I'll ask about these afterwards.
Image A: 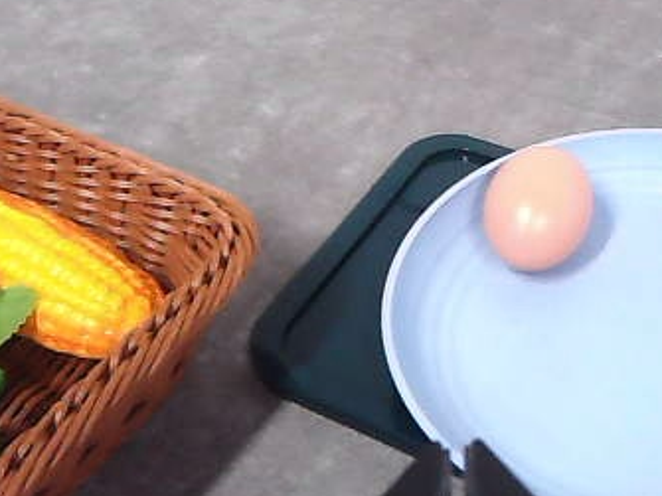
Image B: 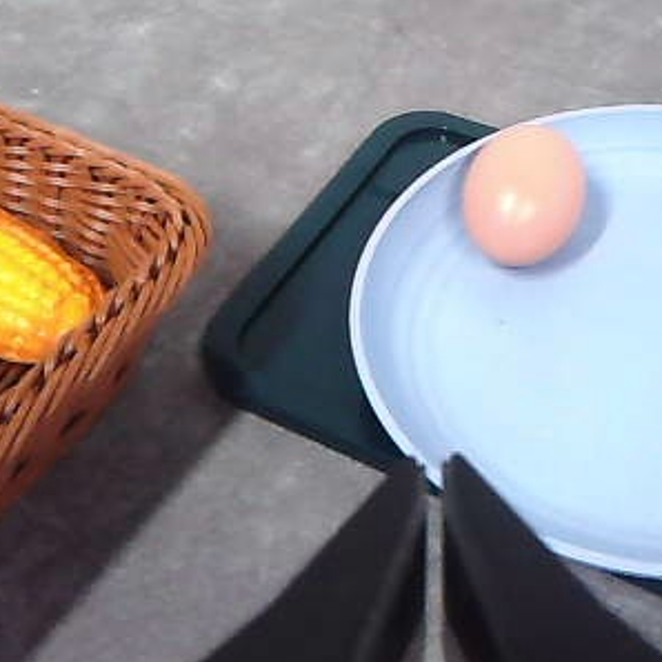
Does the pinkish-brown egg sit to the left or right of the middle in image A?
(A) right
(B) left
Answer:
(A)
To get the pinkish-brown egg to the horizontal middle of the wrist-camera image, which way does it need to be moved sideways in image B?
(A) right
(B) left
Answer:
(B)
